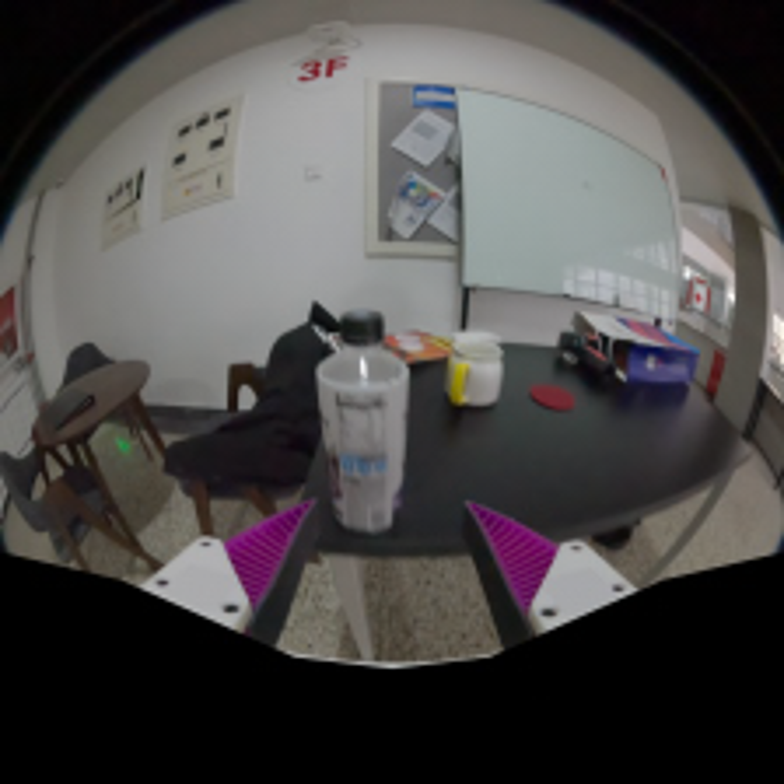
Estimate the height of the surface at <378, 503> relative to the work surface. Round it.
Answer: 0.04 metres
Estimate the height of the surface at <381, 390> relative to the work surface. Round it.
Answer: 0.15 metres
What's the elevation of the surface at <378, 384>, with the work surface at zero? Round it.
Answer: 0.15 metres
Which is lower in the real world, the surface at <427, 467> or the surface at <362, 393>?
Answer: the surface at <427, 467>
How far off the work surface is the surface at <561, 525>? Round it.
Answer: 0.00 metres
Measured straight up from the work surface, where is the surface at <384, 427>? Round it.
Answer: 0.12 metres
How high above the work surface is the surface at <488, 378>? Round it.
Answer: 0.05 metres
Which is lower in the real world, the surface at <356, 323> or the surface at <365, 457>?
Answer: the surface at <365, 457>
